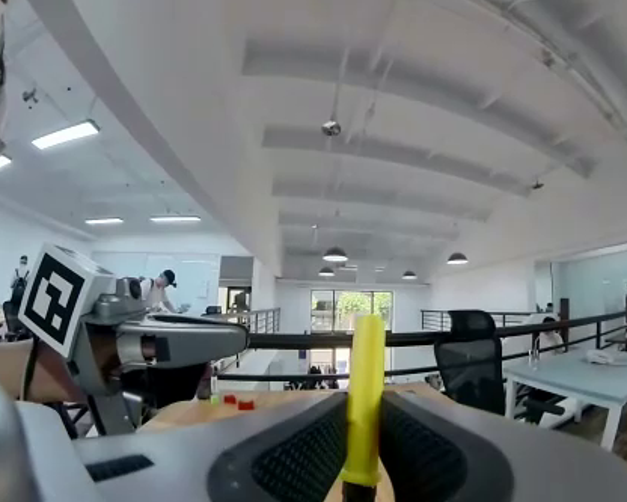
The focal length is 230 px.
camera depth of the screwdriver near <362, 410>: 0.10 m
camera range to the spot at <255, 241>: 4.39 m
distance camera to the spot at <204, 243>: 5.88 m
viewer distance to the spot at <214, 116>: 2.09 m
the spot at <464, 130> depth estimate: 2.76 m
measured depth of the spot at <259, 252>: 4.79 m
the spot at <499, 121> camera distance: 2.24 m
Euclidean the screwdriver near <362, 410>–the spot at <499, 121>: 3.72 m
